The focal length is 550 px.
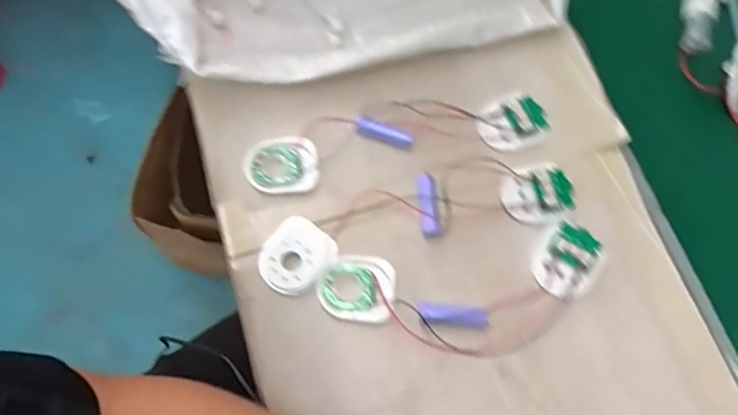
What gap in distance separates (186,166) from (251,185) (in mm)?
633

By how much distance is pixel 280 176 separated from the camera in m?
0.45

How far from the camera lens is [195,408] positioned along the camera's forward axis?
1.111ft

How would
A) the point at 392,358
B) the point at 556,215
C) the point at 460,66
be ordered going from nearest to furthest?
the point at 392,358, the point at 556,215, the point at 460,66

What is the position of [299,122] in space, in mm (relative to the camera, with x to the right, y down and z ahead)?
(-59, -73, 468)

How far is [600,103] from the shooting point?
475 mm

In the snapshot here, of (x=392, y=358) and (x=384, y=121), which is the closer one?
(x=392, y=358)

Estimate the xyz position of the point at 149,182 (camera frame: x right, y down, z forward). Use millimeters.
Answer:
(-429, -49, 1067)

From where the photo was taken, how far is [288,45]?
0.48 meters

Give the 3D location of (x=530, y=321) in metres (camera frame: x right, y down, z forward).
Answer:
(0.120, 0.085, 0.409)

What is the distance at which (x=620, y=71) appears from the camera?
0.80 meters

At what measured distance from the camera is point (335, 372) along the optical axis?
0.39 meters

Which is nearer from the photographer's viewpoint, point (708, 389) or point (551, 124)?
point (708, 389)

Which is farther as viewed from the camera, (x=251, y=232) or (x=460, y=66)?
(x=460, y=66)

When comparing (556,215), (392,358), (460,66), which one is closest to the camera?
(392,358)

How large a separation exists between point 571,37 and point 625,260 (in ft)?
0.67

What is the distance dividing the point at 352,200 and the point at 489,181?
0.11m

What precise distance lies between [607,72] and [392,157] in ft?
1.67

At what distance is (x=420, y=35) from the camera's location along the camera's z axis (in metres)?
0.46

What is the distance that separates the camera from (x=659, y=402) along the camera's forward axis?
401mm

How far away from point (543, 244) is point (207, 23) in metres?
0.36

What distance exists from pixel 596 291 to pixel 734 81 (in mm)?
232

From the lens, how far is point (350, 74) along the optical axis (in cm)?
46.5
